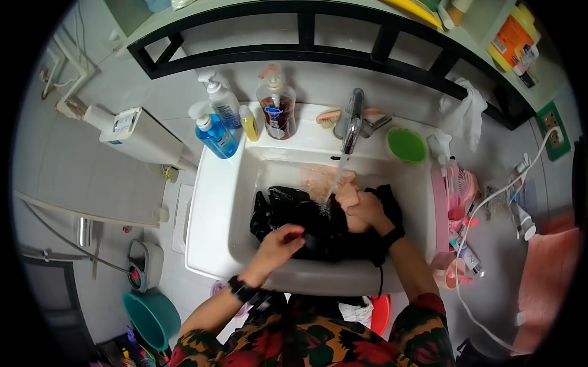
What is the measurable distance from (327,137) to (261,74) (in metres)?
0.284

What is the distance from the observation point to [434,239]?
1.386ft

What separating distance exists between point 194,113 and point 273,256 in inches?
12.35

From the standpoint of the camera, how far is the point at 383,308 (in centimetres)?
68.3

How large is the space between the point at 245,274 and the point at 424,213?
0.495 metres

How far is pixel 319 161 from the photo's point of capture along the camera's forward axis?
0.553 meters

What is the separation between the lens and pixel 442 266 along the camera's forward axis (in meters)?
0.352

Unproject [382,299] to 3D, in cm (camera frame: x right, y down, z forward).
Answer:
(39.7, 56.7, 71.4)

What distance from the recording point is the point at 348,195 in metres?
0.486

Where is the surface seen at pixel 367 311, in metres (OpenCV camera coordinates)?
(0.323, 0.626, 0.713)

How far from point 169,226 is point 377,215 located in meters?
1.545

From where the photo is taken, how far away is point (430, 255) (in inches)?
16.41

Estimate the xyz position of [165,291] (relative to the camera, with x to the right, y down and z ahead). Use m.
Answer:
(-1.123, 0.906, 1.053)

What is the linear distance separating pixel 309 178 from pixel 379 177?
23.4 centimetres

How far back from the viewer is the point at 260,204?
537 mm

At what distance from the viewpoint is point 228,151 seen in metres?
0.458

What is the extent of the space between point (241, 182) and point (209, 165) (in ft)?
0.341

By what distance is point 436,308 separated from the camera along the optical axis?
0.669ft
